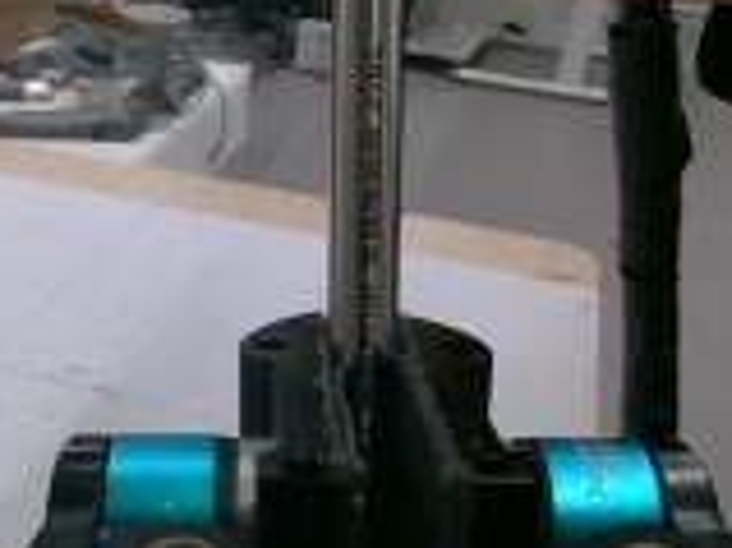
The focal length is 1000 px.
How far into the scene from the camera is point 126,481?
2.81 inches

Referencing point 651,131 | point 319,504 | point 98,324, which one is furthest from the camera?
point 98,324

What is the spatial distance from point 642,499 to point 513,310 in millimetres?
434

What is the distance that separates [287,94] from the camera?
304.9 cm

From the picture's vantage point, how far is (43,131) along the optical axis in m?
1.832

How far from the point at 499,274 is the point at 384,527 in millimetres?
457

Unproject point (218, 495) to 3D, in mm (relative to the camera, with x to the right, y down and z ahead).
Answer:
(-11, 16, 71)

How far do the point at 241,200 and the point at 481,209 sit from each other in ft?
5.726

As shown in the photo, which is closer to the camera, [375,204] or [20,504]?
[375,204]

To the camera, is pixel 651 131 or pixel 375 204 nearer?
pixel 375 204

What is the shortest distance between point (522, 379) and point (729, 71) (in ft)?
0.601

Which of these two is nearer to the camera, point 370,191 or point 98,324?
point 370,191

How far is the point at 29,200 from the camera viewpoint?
0.553 m

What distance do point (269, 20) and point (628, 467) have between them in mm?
3611

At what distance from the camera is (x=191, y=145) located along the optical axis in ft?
6.684

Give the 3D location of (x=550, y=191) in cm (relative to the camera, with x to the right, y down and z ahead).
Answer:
(42.8, -19.2, 246.0)

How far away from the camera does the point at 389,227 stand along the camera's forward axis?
9.0cm

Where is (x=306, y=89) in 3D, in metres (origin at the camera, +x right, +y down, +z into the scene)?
(-0.193, -0.558, 3.105)

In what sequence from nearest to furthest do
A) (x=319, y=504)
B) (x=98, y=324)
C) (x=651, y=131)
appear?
(x=319, y=504)
(x=651, y=131)
(x=98, y=324)

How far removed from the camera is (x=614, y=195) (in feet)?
8.162

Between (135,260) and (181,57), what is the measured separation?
6.269 ft

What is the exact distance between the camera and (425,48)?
3.478 metres

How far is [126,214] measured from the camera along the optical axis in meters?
0.552
